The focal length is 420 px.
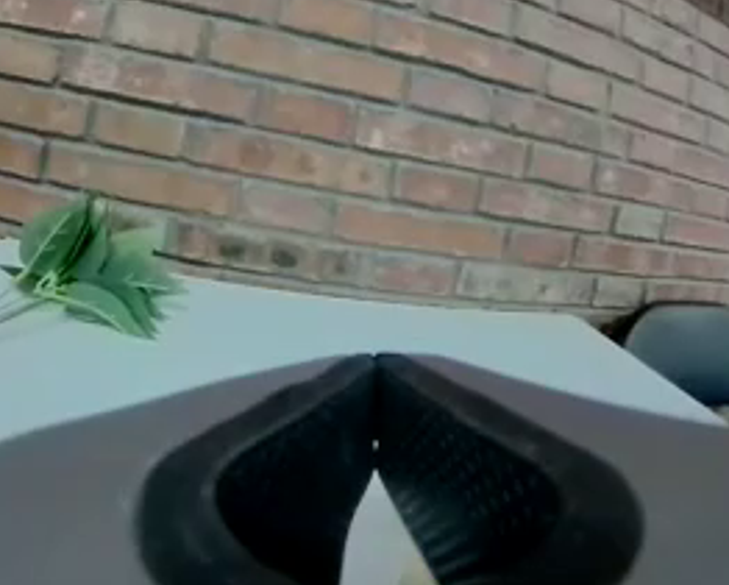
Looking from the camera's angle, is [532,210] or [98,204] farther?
[532,210]

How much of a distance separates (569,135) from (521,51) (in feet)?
0.44

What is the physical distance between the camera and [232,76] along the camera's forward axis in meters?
0.41

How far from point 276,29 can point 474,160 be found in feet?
0.94

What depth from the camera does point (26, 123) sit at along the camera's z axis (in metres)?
0.39

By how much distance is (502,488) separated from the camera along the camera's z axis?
0.08 meters

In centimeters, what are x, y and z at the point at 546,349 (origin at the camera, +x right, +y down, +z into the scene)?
(22.0, 7.7, 50.8)

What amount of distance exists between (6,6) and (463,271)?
660mm

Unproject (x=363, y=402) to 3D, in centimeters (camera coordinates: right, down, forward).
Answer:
(0.0, 2.9, 11.3)

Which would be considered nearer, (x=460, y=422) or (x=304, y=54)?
(x=460, y=422)

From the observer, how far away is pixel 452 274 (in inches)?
21.82

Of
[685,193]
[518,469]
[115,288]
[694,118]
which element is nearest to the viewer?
[518,469]

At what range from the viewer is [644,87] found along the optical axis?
49.9 cm

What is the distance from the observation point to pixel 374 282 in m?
0.54

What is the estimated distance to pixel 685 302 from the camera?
637 mm

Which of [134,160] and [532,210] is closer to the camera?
[134,160]

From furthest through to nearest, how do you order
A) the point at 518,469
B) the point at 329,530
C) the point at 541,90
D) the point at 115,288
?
the point at 541,90
the point at 115,288
the point at 329,530
the point at 518,469

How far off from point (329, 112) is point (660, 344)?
0.61 meters

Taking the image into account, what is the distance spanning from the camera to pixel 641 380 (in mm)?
458

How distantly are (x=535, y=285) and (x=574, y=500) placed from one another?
57.0 cm

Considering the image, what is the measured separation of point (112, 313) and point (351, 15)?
0.39m

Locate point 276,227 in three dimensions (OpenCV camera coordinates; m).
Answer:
(-0.103, -0.074, 0.486)

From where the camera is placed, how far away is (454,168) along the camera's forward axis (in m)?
0.49
